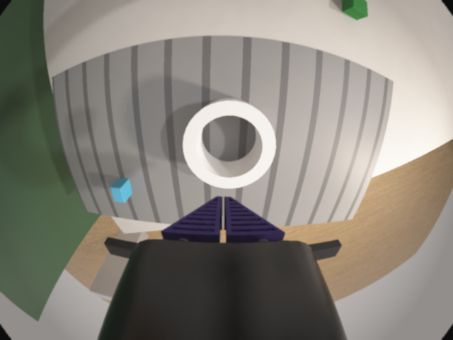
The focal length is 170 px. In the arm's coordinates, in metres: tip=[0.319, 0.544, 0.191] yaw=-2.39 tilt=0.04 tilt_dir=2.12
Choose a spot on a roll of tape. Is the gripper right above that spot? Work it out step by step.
Roll of tape: at (234, 168)
Going straight down, the gripper lands at: (224, 143)
Gap right in the image ≈ 0.014 m
Gap up in the image ≈ -0.028 m
Image right, in the arm's axes = (cos(yaw), sin(yaw)) = (cos(-2.39), sin(-2.39)) = (-0.731, -0.683)
Image up, in the arm's axes = (-sin(yaw), cos(yaw)) = (0.683, -0.731)
Move = gap right × image right + gap up × image up = 0.014 × (-0.731, -0.683) + (-0.028) × (0.683, -0.731) = (-0.029, 0.011) m
Target = tip + move = (0.319, 0.544) + (-0.029, 0.011) = (0.290, 0.555) m
Distance to move = √((-0.029)² + 0.011²) = 0.031 m
Lined up (within 0.02 m)? 0.031 ≥ 0.02, so no
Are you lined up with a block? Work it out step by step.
Block: at (121, 190)
Going straight down, the gripper lands at: (224, 143)
Gap right in the image ≈ -0.168 m
Gap up in the image ≈ -0.067 m
Image right, in the arm's axes = (cos(yaw), sin(yaw)) = (cos(-2.39), sin(-2.39)) = (-0.731, -0.683)
Image up, in the arm's axes = (-sin(yaw), cos(yaw)) = (0.683, -0.731)
Move = gap right × image right + gap up × image up = -0.168 × (-0.731, -0.683) + (-0.067) × (0.683, -0.731) = (0.077, 0.164) m
Target = tip + move = (0.319, 0.544) + (0.077, 0.164) = (0.396, 0.708) m
Distance to move = √(0.077² + 0.164²) = 0.181 m
Lined up (within 0.02 m)? 0.181 ≥ 0.02, so no
